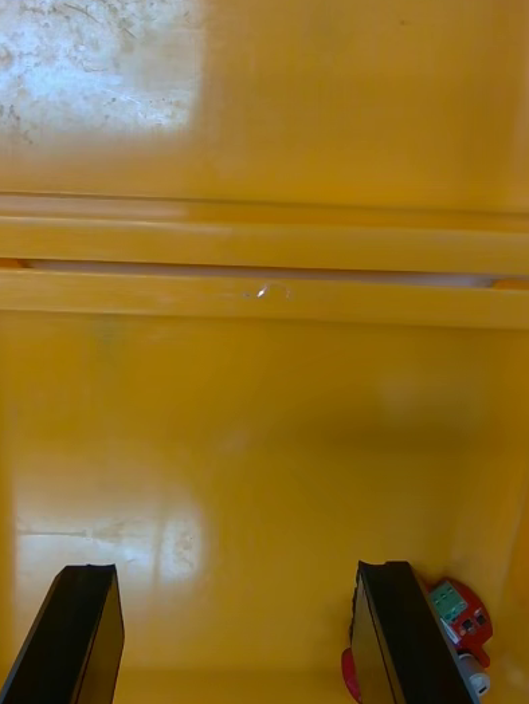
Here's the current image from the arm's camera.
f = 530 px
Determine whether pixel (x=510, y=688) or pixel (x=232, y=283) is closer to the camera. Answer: Pixel (x=232, y=283).
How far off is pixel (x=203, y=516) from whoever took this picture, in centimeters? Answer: ~28.2 centimeters.
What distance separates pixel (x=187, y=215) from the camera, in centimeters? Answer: ~22.7 centimeters.
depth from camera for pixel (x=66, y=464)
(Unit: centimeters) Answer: ~26.7 centimeters.
